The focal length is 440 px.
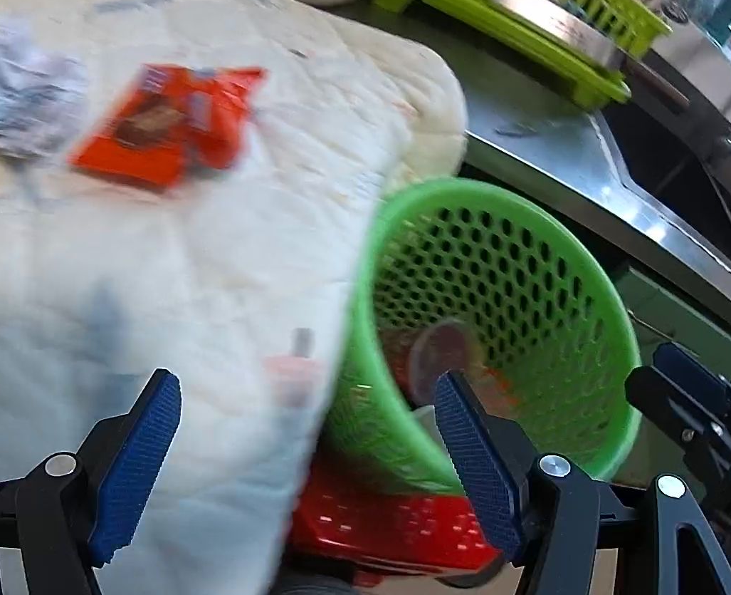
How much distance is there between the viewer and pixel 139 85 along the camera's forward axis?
21.8cm

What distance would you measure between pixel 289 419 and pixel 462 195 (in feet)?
0.84

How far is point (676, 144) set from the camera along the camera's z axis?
736mm

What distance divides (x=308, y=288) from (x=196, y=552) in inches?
5.03

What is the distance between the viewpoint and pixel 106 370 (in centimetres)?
15.1

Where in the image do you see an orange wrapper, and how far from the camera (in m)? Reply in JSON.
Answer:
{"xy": [166, 123], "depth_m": 0.204}

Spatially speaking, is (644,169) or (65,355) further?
(644,169)

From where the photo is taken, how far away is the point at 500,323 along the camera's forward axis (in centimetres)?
47.0

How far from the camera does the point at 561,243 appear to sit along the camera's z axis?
384mm

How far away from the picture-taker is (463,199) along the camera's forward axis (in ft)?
1.19

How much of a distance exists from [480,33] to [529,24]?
11.1 cm

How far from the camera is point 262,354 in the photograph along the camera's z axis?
7.15 inches

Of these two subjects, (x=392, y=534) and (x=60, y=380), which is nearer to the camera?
(x=60, y=380)

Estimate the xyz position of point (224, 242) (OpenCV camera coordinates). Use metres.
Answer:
(-0.067, -0.026, 0.201)

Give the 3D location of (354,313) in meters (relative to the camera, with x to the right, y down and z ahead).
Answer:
(-0.006, 0.009, 0.255)

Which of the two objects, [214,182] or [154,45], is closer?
[214,182]

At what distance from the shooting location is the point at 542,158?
38.6 centimetres

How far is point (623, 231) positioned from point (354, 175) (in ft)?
1.04

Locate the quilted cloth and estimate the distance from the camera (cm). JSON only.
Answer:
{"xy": [34, 245], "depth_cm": 16.0}
